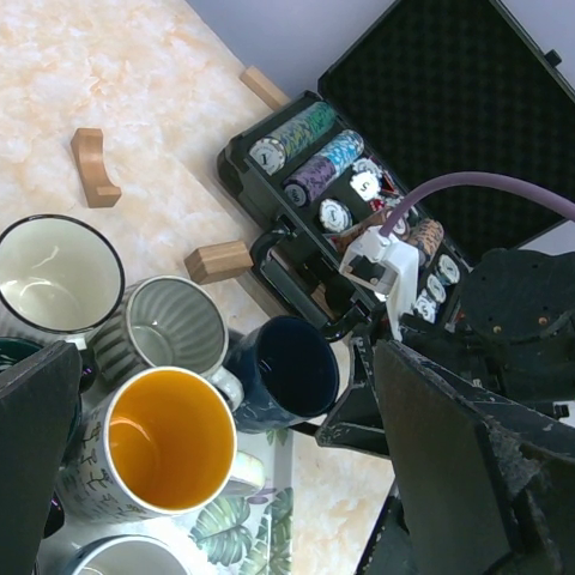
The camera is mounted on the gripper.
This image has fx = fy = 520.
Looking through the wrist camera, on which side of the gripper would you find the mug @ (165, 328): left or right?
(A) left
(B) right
A
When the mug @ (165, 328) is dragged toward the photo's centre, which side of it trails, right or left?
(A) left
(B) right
A
